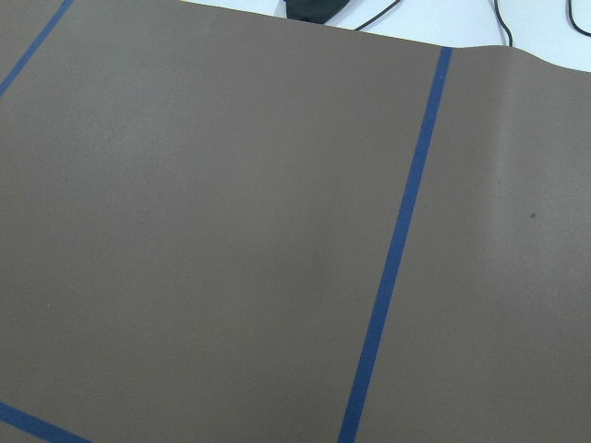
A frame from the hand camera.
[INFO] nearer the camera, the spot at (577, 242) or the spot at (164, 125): spot at (577, 242)
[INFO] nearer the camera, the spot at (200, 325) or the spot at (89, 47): spot at (200, 325)
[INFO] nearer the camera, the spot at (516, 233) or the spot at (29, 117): spot at (516, 233)
